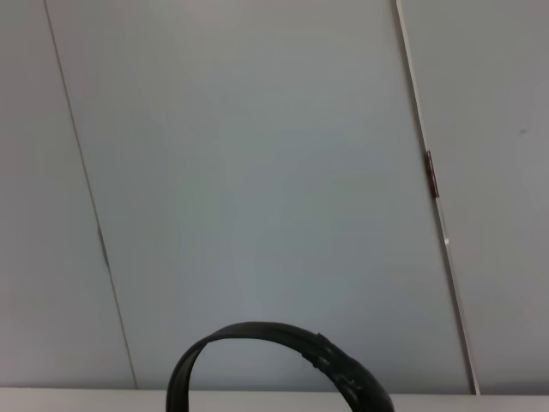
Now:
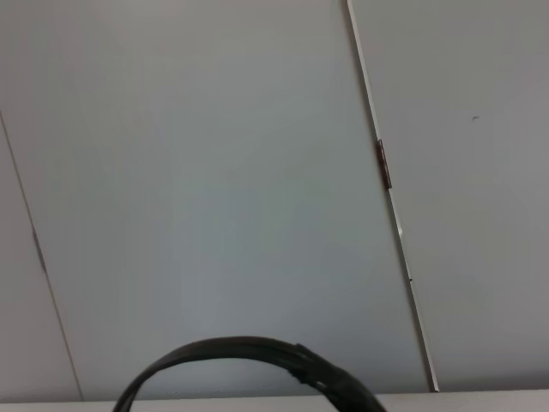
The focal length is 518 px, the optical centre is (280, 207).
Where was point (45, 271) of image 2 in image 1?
[107, 266]
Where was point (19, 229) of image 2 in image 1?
[85, 226]
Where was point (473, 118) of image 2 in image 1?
[521, 133]
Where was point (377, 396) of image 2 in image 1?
[419, 397]
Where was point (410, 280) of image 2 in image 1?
[455, 288]
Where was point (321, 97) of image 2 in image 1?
[372, 109]
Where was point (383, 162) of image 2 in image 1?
[431, 172]
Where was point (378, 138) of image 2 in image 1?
[427, 149]
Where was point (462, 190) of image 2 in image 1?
[508, 201]
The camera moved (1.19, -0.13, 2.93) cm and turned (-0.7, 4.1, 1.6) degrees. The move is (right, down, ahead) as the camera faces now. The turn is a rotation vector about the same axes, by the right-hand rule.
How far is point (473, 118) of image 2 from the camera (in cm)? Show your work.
Match in image 1: (521, 133)
Lens distortion: small
With the camera's turn undone = (521, 133) rotated by (0.7, -4.1, -1.6) degrees = (476, 123)
Shift in y = 123 - 118 = 5 px, too small to triangulate
Depth ≈ 41.1 cm
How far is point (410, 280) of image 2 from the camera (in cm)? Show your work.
Match in image 1: (455, 288)
Lens distortion: small
With the camera's turn undone = (455, 288) rotated by (0.7, -4.1, -1.6) degrees = (416, 276)
Shift in x = 416 - 410 = 6 px, too small to triangulate
Depth ≈ 45.2 cm
